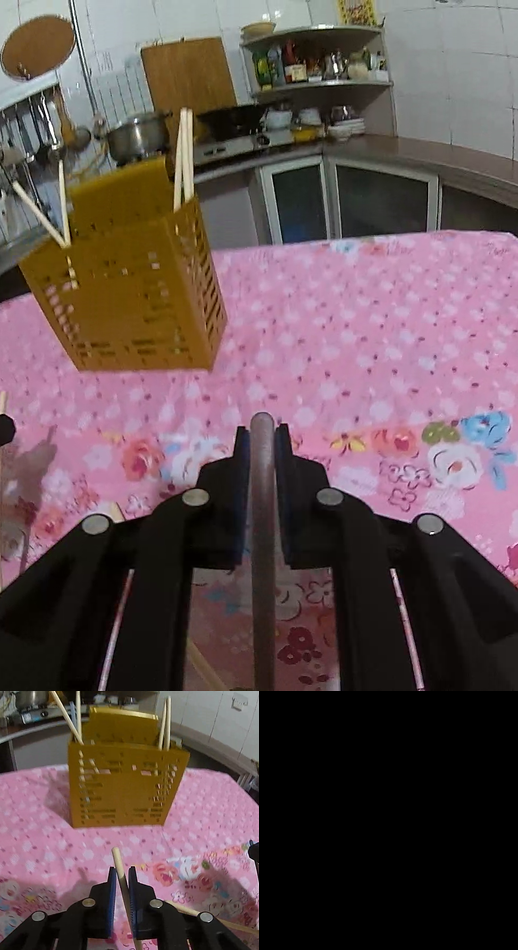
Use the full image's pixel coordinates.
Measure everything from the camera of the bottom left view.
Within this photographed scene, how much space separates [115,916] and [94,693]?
1436 millimetres

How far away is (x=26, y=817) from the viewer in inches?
9.04

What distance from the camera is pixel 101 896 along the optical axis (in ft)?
0.263

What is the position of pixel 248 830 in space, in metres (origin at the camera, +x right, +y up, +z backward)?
(0.294, -0.018, -0.321)

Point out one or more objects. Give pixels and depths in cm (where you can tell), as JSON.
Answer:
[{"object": "pink floral tablecloth", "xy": [4, 828], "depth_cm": 20.4}, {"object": "pale wooden chopstick", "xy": [119, 867]}, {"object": "slotted yellow holder", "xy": [124, 788], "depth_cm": 20.8}]

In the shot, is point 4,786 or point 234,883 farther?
point 4,786

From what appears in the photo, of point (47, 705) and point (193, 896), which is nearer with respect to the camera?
point (193, 896)

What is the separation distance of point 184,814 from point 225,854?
111 mm

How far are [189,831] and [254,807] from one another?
34.8 centimetres

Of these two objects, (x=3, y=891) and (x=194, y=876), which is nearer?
(x=3, y=891)

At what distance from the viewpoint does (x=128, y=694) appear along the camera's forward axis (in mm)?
1443

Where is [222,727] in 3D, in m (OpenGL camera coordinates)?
(0.874, 0.882, -1.162)

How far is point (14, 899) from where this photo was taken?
5.42 inches

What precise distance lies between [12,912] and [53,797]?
20.8 cm

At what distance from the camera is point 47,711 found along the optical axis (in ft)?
2.442

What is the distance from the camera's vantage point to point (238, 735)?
1.089 meters

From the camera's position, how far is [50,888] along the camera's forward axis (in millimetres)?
161

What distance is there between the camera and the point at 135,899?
0.078 meters
